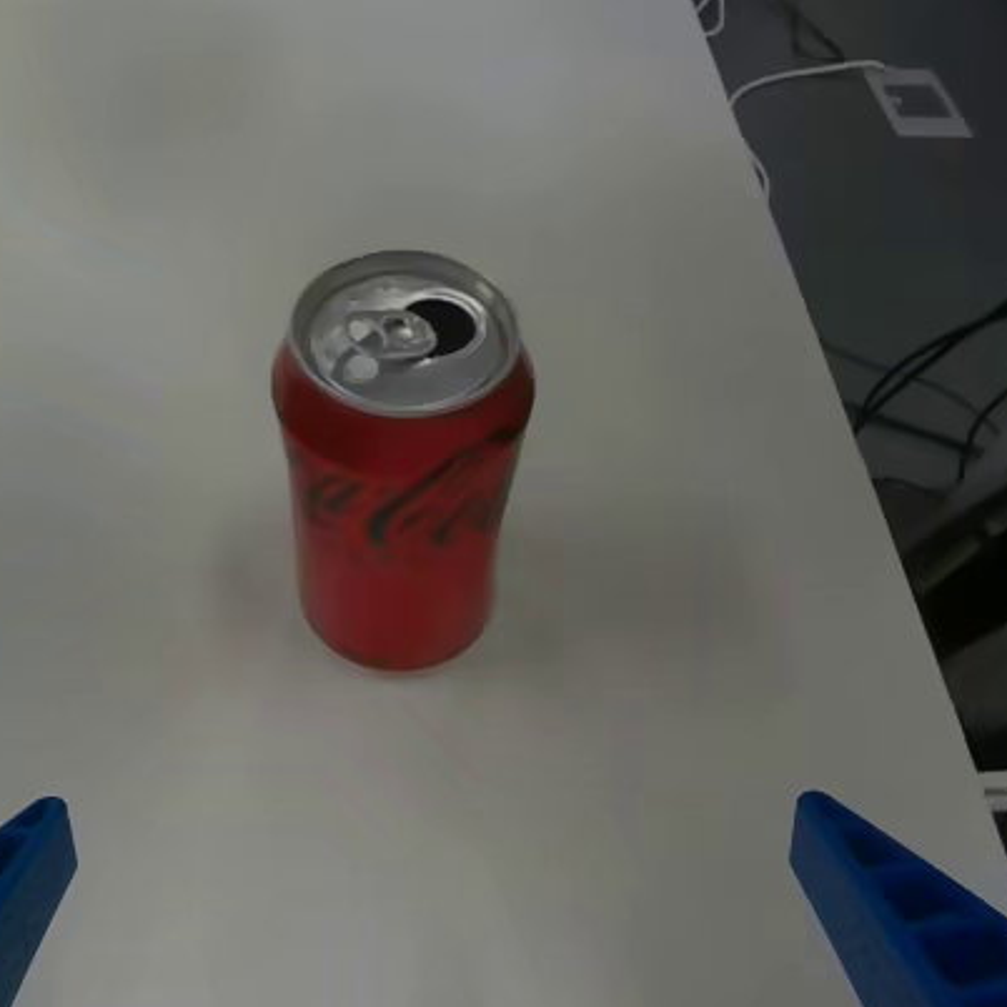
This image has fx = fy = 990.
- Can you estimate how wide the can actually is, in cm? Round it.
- 6cm
